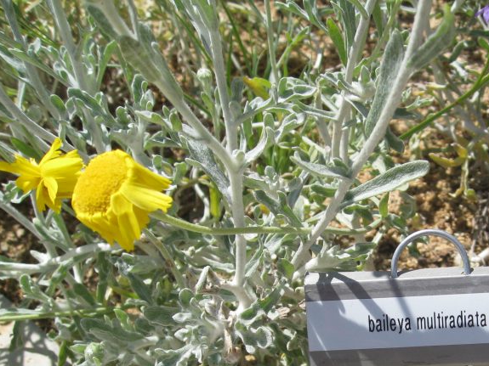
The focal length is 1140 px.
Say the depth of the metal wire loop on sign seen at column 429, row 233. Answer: 0.416 metres
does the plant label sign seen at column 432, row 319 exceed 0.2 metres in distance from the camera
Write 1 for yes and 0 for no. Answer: 1
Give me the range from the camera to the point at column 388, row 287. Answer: 0.412 metres
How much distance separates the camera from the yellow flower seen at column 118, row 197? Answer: 0.369 metres
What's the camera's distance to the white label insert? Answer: 0.411 metres
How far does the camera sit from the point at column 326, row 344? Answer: 0.412 metres
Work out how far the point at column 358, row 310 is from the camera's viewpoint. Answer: 0.412 metres
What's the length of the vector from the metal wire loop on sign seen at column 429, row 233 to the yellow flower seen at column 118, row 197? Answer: 0.113 metres
